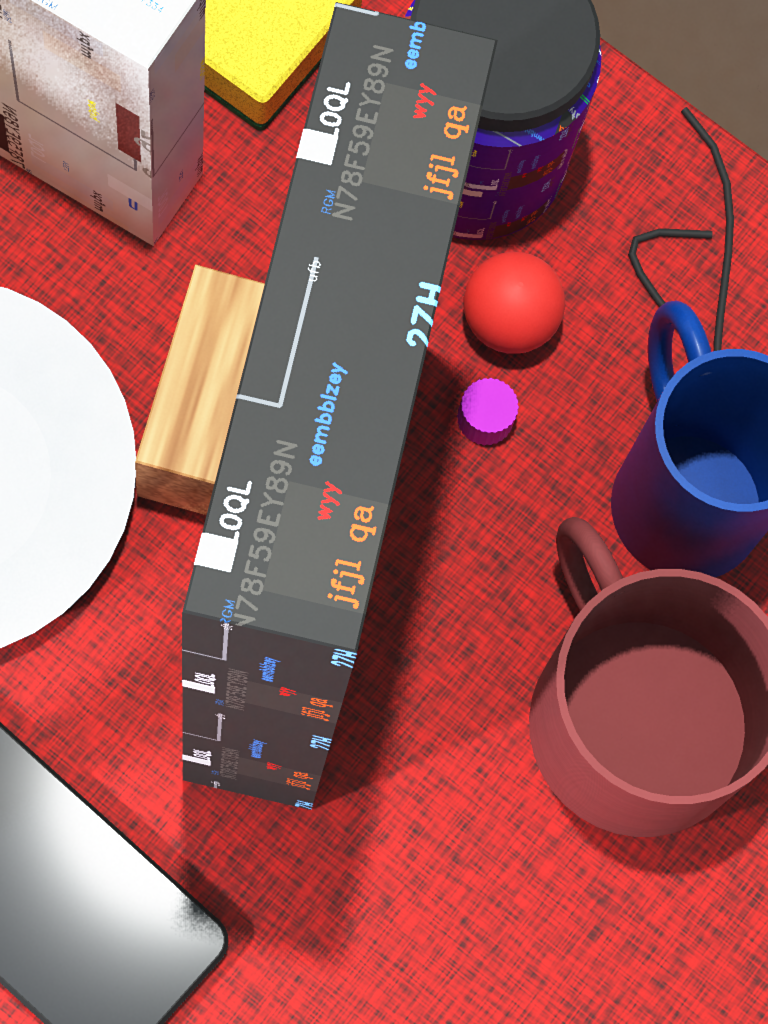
How far is it from the cap near <487, 411> over to the ball near <514, 302>?
Approximately 4.7 cm.
What is the distance between the camera and the mug near <650, 694>?
Approximately 106.7 cm.
Is the cap near <487, 411> at less than 140 cm from the camera?
Yes.
